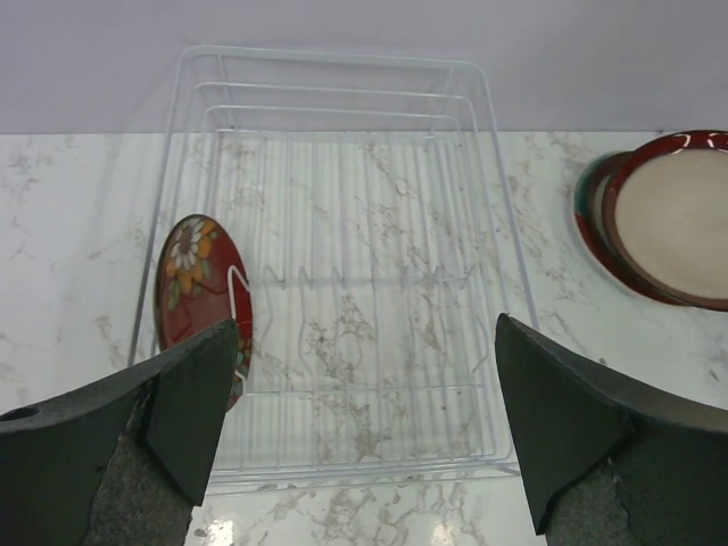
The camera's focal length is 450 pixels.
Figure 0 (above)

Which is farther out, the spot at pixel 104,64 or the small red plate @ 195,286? spot at pixel 104,64
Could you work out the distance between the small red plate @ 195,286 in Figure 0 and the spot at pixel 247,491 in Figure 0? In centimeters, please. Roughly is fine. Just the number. 18
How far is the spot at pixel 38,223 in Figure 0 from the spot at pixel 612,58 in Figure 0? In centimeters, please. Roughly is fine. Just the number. 65
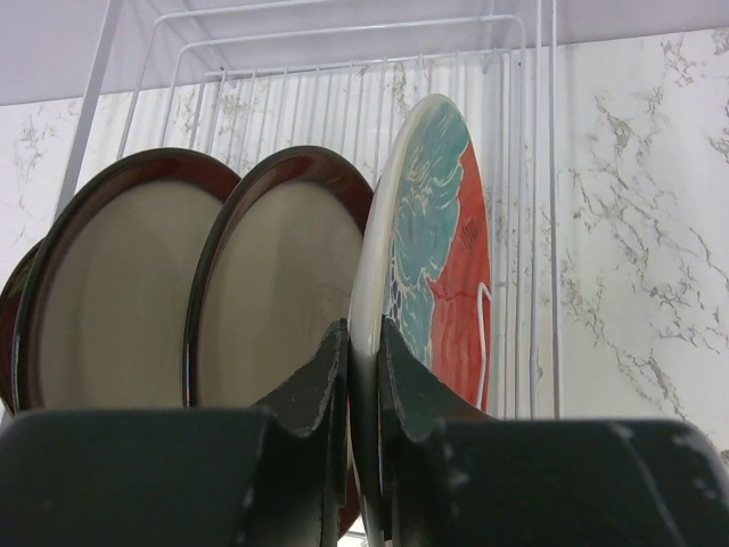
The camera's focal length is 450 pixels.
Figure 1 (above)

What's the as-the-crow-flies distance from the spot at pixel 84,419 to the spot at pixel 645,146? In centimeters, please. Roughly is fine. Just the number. 39
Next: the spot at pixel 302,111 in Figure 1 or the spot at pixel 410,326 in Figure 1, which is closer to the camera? spot at pixel 410,326 in Figure 1
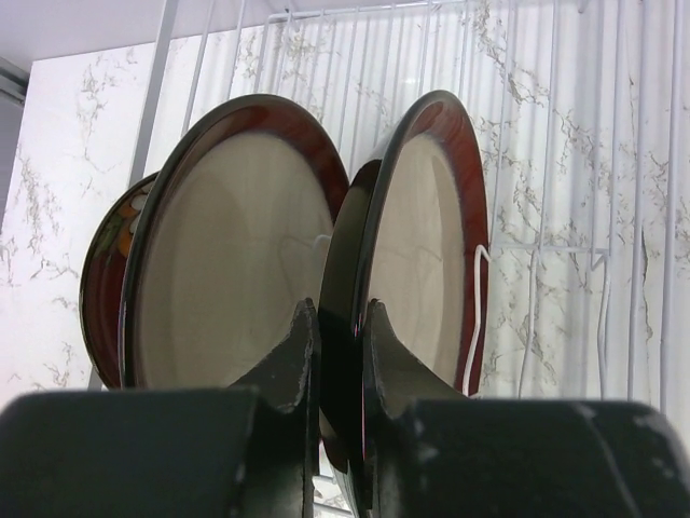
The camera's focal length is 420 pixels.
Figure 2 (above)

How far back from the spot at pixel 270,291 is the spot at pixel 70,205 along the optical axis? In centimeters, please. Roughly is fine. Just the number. 20
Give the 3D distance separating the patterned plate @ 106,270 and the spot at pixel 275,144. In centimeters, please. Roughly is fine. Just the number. 11
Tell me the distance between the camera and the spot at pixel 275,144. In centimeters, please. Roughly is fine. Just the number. 22
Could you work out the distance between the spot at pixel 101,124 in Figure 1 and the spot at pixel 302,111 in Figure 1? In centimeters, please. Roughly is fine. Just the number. 22
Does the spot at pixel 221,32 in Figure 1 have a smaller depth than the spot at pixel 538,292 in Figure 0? Yes.
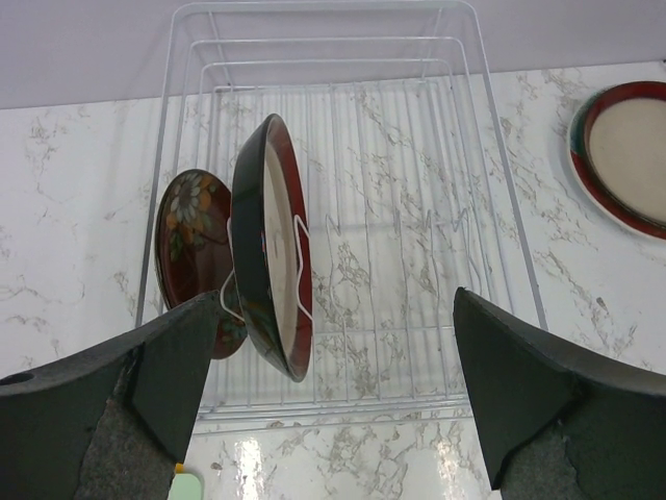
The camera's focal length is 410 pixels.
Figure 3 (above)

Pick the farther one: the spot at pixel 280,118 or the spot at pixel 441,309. spot at pixel 441,309
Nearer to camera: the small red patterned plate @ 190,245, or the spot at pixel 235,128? small red patterned plate @ 190,245
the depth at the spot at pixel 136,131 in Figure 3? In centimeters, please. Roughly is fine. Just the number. 49
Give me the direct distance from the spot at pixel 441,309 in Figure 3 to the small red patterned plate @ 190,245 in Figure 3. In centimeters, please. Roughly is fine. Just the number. 25
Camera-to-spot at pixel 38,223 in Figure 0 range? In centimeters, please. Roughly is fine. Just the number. 46
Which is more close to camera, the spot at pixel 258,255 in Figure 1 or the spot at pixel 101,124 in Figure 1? spot at pixel 258,255 in Figure 1
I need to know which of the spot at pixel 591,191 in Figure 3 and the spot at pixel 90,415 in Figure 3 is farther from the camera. spot at pixel 591,191 in Figure 3
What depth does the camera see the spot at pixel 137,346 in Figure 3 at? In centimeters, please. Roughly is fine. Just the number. 9
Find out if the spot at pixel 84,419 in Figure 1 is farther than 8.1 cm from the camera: No.
